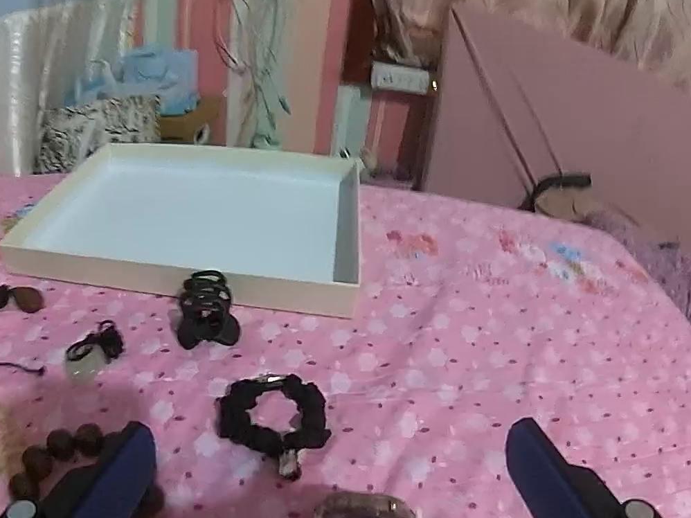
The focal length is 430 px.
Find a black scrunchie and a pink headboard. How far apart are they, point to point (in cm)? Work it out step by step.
Black scrunchie: pixel (244, 393), depth ≈ 25.7 cm
Pink headboard: pixel (528, 102), depth ≈ 91.3 cm
Difference in the image plane ≈ 78.3 cm
Depth difference = 91.3 − 25.7 = 65.6 cm
Straight-line distance = √(difference in the image plane² + depth difference²) = √(78.3² + 65.6²) = 102.1 cm
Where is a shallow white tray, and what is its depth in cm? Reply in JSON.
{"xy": [144, 215], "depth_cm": 41.8}
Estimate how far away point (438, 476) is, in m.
0.234
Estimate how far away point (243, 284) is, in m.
0.318
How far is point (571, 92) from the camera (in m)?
0.899
